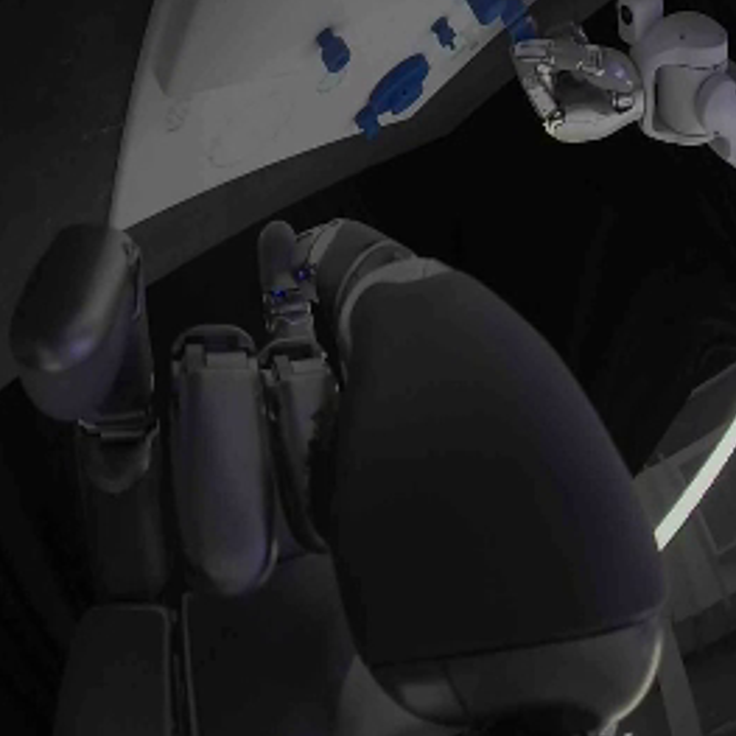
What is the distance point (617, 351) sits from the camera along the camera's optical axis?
2.910 ft

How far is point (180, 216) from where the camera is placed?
0.264 metres

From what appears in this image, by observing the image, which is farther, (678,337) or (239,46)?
(678,337)

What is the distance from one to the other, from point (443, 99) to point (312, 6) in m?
0.430

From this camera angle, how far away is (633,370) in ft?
2.997

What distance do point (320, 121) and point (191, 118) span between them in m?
0.138

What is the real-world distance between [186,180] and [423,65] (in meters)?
0.209

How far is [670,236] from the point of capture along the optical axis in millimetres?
777

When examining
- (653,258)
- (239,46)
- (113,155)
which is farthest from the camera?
(653,258)

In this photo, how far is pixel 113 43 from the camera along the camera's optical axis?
0.318 ft

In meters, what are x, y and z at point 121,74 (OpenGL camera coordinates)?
(-0.101, 0.092, -0.112)

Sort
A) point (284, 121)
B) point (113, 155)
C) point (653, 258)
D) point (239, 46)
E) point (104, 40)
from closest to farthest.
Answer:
point (104, 40) → point (239, 46) → point (113, 155) → point (284, 121) → point (653, 258)

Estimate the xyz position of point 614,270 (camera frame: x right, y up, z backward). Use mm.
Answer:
(625, 188, -814)

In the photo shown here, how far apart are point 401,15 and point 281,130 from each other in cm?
10.6

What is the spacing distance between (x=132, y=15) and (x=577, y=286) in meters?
0.969

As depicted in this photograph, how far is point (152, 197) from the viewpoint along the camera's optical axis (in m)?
0.197

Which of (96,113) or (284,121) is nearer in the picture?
(96,113)

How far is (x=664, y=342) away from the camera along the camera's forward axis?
0.883 m

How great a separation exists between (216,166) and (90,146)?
101mm

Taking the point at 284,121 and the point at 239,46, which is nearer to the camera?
the point at 239,46

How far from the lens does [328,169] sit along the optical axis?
1.427ft

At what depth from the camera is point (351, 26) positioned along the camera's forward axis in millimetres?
157

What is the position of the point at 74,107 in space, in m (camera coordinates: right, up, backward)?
(-0.118, 0.079, -0.107)
